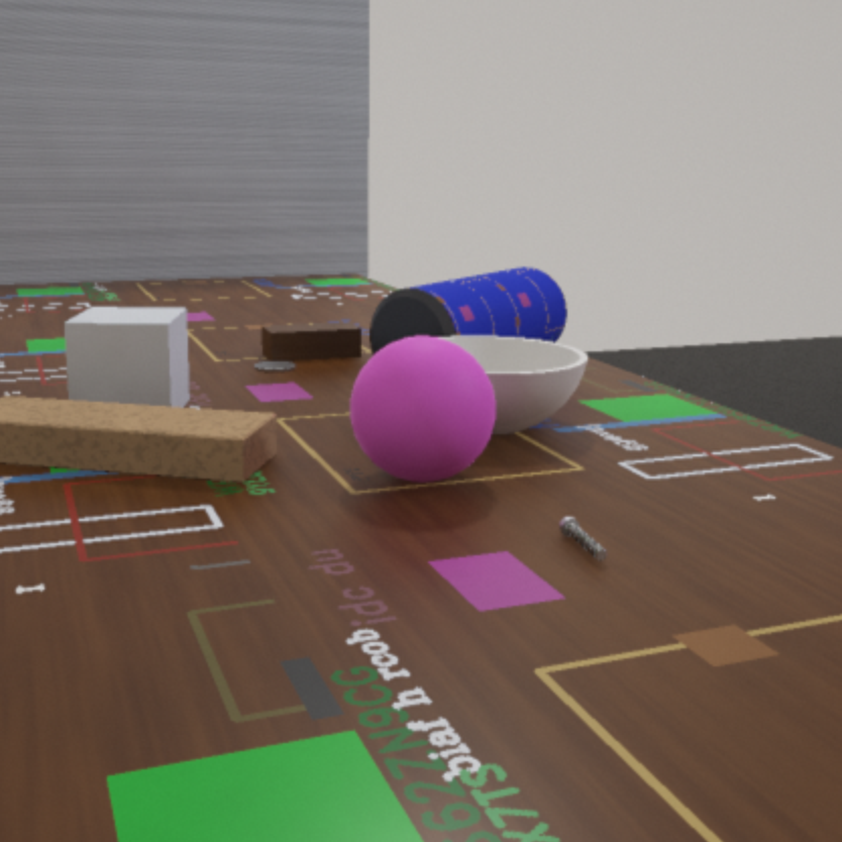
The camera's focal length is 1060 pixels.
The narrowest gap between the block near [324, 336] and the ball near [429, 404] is 205 millimetres.
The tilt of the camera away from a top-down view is 75 degrees.
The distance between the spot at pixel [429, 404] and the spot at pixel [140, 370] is 162 millimetres.
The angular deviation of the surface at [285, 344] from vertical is 1 degree.
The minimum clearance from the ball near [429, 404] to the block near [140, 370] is 107 millimetres.
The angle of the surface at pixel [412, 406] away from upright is 15 degrees.
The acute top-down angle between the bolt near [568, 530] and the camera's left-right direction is 75 degrees.
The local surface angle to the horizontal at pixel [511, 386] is 74 degrees.
